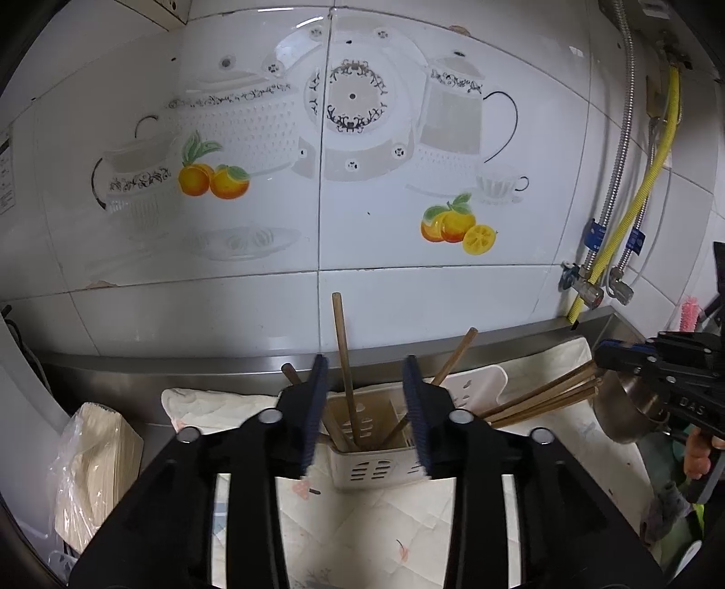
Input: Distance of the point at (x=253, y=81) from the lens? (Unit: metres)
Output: The point at (x=253, y=81) sits about 0.158 m away.
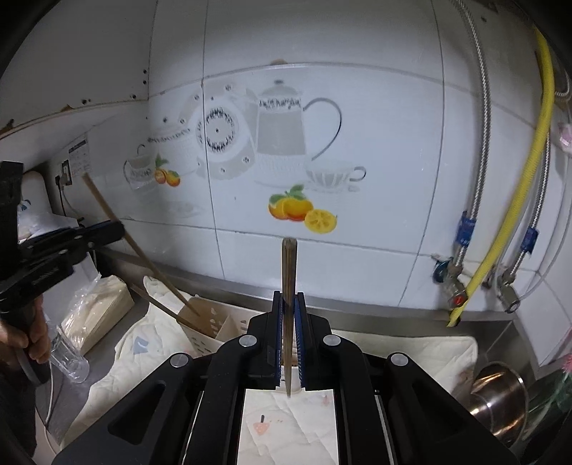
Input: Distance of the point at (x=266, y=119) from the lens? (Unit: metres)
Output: The point at (x=266, y=119) sits about 0.254 m away.
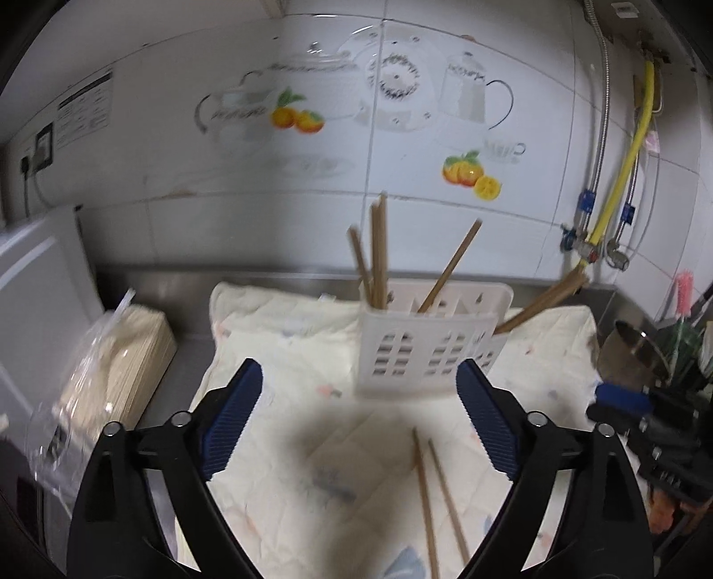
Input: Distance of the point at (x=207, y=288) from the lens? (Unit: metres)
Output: The point at (x=207, y=288) sits about 0.355 m away.
